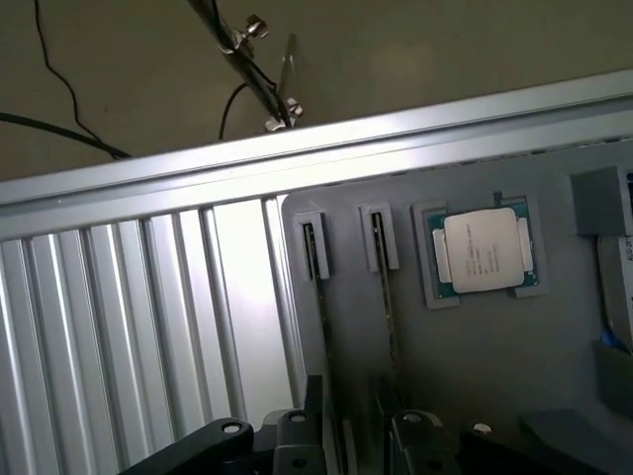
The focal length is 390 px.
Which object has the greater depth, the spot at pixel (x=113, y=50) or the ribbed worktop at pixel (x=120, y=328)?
the spot at pixel (x=113, y=50)
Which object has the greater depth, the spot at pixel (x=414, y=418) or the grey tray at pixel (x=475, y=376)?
the grey tray at pixel (x=475, y=376)
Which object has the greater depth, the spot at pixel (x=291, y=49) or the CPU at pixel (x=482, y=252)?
the spot at pixel (x=291, y=49)
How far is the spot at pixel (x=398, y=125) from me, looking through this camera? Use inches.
about 9.0 inches
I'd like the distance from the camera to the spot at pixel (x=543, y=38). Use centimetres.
about 103.6 centimetres
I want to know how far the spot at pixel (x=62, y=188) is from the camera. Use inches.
about 9.8 inches
